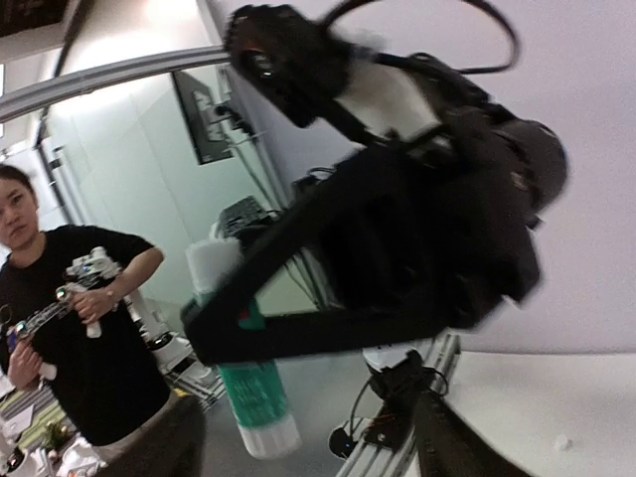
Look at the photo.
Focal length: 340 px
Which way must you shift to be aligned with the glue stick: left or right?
left
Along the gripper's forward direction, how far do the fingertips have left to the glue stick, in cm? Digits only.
0.6
